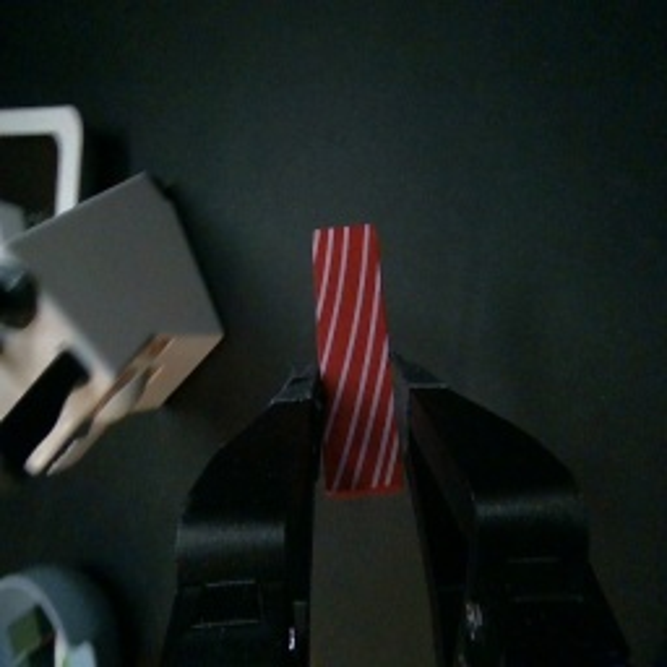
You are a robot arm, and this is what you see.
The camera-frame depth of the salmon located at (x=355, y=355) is 13cm.
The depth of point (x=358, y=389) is 13cm.
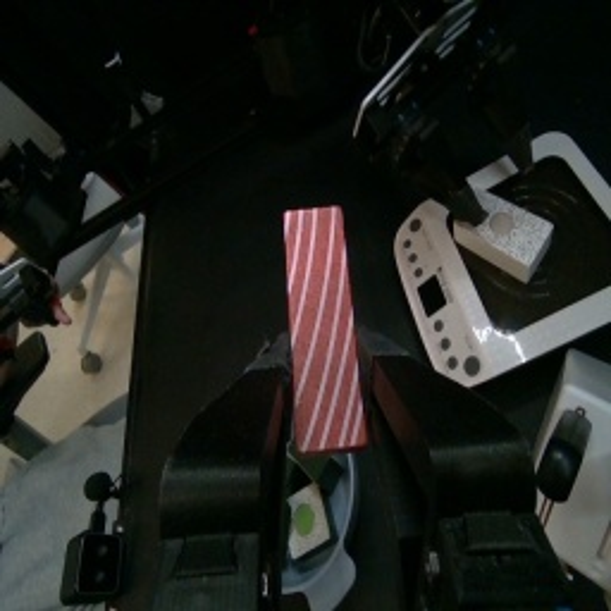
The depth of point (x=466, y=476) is 7cm.
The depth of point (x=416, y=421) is 8cm.
